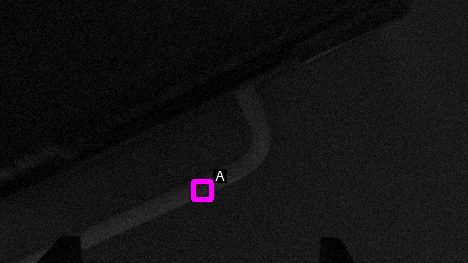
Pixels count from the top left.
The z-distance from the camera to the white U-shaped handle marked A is 0.31 m.
